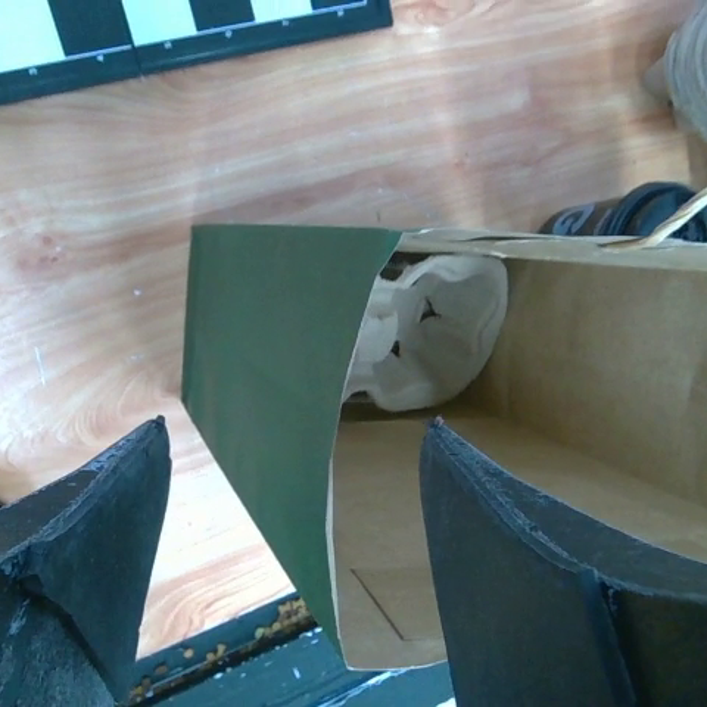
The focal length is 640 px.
- If you want to line up with the paper bag at pixel (690, 396), is it a left or a right move?
- Right
- What is the remaining forward travel for the fingers to reach the paper bag at pixel (690, 396)? No need to be exact. Don't use digits.
- Nine centimetres
